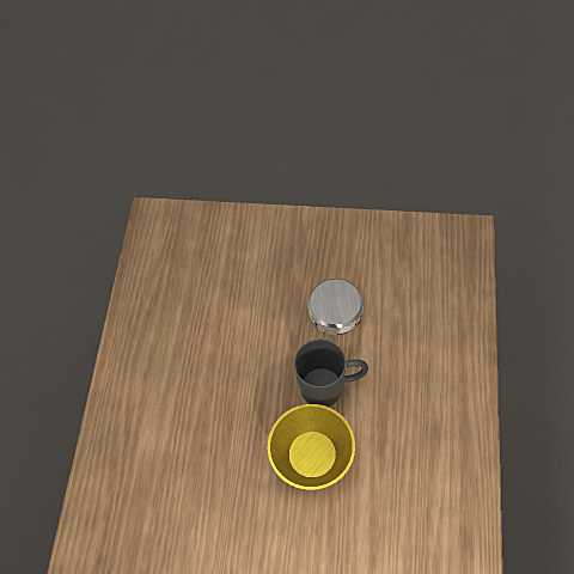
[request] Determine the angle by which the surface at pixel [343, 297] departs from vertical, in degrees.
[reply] 90
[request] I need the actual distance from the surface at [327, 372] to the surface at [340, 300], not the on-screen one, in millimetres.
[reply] 111
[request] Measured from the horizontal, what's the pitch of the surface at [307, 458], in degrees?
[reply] 0
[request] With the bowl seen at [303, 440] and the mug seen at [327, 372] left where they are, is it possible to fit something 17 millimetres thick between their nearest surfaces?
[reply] Nope
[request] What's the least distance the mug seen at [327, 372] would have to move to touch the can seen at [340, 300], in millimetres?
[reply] 52
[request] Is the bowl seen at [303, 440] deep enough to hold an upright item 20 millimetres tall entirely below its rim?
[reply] Yep
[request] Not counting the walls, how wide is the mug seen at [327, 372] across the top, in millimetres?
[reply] 69
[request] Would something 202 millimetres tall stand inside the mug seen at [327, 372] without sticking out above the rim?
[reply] Nope
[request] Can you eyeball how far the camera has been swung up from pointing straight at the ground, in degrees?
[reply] 28
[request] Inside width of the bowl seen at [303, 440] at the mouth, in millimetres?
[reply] 113
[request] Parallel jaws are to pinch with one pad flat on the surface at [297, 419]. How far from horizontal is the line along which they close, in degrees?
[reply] 30
